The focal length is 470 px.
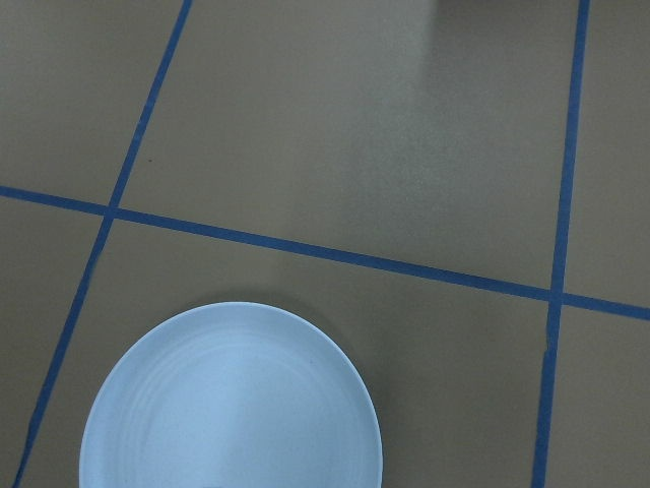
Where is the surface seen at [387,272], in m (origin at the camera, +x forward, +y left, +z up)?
(0.406, -0.053, -0.026)

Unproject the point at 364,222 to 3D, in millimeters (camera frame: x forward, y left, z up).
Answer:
(420, -34, 18)

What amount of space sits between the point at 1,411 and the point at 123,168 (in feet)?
0.78

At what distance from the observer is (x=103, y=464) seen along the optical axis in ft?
1.20

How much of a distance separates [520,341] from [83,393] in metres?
0.37

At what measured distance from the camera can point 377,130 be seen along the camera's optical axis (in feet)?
1.46

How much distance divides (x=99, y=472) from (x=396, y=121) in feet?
1.28

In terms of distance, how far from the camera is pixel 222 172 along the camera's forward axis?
44.4 centimetres

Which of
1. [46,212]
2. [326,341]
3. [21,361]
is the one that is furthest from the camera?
[46,212]

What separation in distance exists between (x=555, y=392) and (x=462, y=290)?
105 mm

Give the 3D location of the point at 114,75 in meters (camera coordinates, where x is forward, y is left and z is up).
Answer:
(0.483, 0.218, 0.172)

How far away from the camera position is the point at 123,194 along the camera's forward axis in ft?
1.46

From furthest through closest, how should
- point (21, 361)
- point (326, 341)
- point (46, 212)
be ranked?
point (46, 212) > point (21, 361) > point (326, 341)

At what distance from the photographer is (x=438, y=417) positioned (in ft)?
1.22

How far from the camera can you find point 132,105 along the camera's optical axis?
47.2cm

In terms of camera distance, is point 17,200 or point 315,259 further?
point 17,200

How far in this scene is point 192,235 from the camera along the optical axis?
42.9cm

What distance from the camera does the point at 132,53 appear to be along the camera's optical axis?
489 millimetres

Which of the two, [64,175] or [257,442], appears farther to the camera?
[64,175]

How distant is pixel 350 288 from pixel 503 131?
203 millimetres

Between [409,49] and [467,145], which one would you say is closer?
[467,145]

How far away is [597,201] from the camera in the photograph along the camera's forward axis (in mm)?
409

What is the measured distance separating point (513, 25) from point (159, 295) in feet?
1.40
